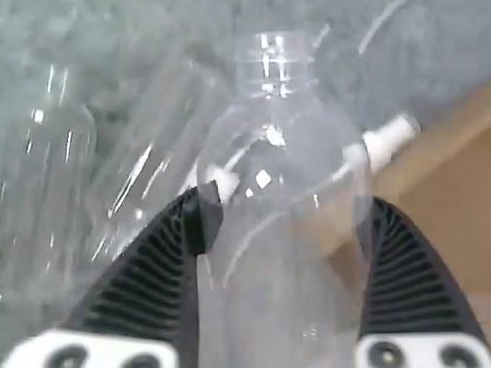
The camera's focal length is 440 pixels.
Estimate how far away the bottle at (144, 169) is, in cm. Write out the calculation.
Real span ≈ 13.0 cm
Opposite edges: (93, 260), (212, 51)
Span in pixels = √((212 − 93)² + (260 − 51)²) = 241 px
Depth = focal length × real span ÷ span in pixels = 440 × 13.0 ÷ 241 = 23.7 cm
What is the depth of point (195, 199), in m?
0.112
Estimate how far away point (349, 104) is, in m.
0.267
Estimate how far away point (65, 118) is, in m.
0.237
